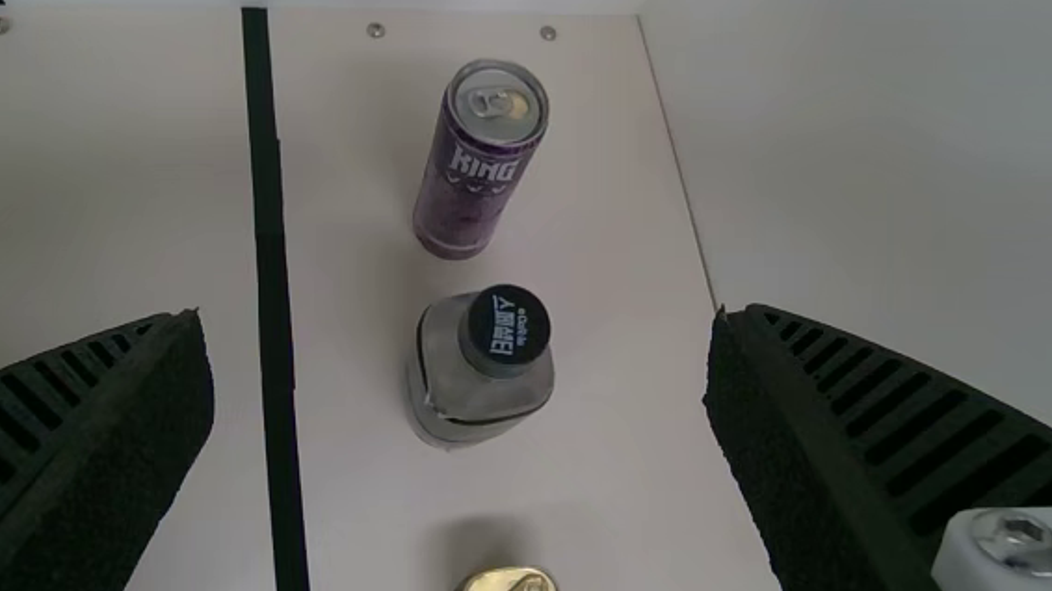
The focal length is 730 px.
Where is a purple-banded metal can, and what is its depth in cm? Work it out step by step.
Pixel: (493, 123)
Edge pixels: (432, 148), (524, 172)
Apparent span = √((524 - 432)² + (172 - 148)²) = 95 px
Physical span ≈ 5.2 cm
Depth = focal length · physical span / apparent span = 730 · 5.2 / 95 = 40.0 cm
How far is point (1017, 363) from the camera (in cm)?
32.7
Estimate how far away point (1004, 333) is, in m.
0.333
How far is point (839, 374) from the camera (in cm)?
9.3
